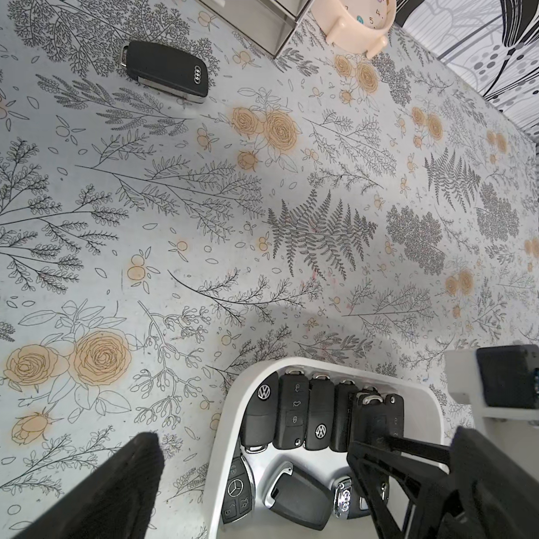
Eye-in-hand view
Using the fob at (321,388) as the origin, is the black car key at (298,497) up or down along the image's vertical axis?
down
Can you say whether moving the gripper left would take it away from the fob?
yes
